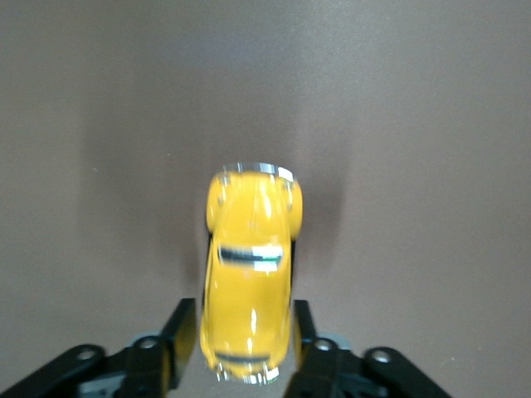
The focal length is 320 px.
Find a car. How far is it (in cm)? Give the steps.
Pixel: (255, 198)
Endpoints: (206, 271), (291, 275)
Apparent span = √((291 − 206)² + (275 − 271)²) = 85 px
Actual span ≈ 3.7 cm
Distance = focal length × actual span ÷ apparent span = 320 × 3.7 ÷ 85 = 13.9 cm
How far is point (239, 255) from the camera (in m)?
0.132
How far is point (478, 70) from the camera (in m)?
0.165
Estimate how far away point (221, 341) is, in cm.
13.5
